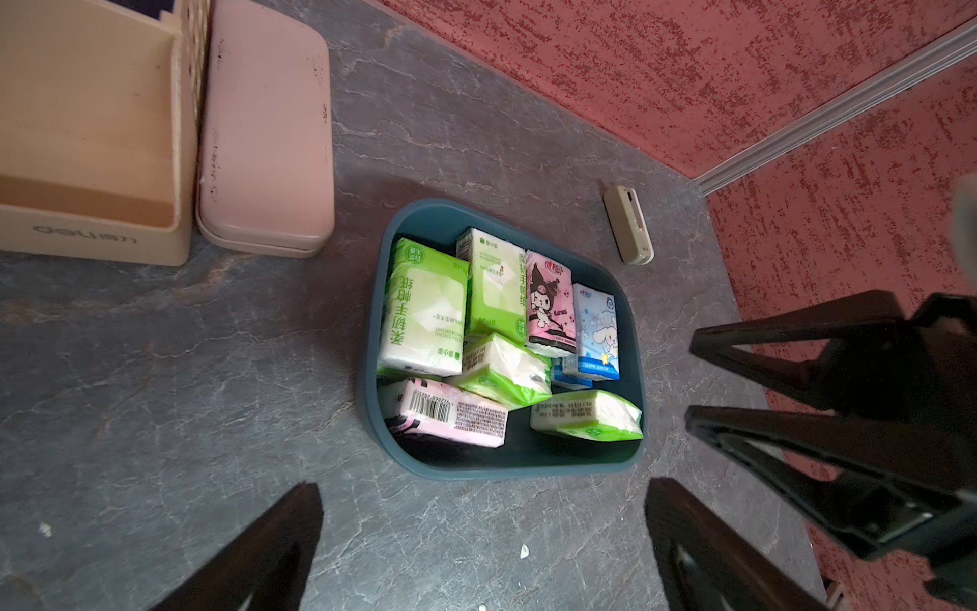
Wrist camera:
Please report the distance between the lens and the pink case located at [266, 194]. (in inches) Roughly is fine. 8 inches
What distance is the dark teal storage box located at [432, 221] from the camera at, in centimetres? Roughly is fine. 24 centimetres
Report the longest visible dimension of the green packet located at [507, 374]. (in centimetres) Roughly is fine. 6 centimetres
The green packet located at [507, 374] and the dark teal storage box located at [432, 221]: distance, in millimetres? 111 millimetres
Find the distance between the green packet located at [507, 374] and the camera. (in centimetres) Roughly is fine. 21 centimetres
